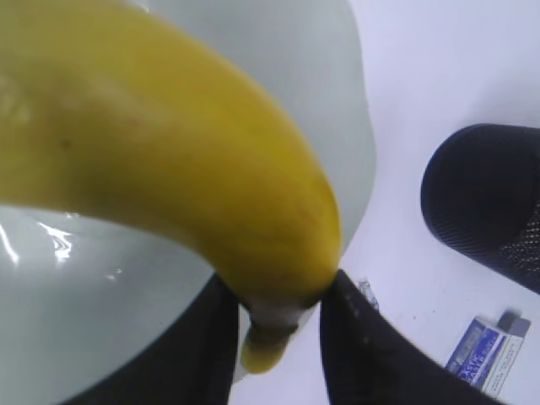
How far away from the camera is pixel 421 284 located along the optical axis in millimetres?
256

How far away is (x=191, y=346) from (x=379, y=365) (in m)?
0.034

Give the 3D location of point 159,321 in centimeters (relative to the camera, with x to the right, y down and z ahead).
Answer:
(-5.6, 6.8, 21.1)

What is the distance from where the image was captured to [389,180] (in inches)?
9.17

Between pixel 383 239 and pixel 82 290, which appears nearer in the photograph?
pixel 82 290

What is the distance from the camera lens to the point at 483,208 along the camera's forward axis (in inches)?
7.77

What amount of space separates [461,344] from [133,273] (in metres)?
0.209

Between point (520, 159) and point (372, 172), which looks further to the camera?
point (372, 172)

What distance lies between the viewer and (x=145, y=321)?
8.27 inches

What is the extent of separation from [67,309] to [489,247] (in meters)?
0.203

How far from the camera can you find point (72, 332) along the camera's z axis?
20.1 centimetres

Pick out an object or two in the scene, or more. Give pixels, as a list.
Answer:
- banana (170, 170)

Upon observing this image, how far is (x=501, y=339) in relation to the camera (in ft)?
0.886

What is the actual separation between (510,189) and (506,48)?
98 mm

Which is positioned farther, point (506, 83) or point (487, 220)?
point (506, 83)

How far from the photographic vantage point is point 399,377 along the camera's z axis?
0.224 feet

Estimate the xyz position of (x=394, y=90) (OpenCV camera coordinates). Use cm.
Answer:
(6.6, -5.1, 22.2)

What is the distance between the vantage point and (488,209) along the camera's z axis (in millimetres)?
195
